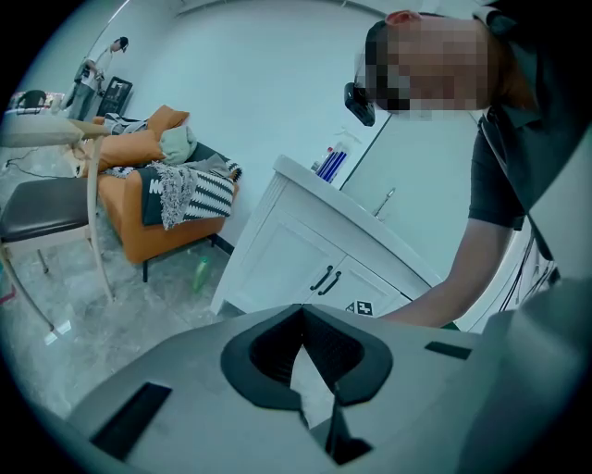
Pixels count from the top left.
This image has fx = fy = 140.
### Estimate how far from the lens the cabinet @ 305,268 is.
About 48.1 cm

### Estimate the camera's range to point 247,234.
About 46.9 cm

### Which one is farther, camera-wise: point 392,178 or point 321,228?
Point 392,178

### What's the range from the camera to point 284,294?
About 52.4 cm

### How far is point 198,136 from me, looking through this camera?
About 82.0 cm

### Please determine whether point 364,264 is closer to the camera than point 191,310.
Yes

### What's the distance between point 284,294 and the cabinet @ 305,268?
About 14.8 cm

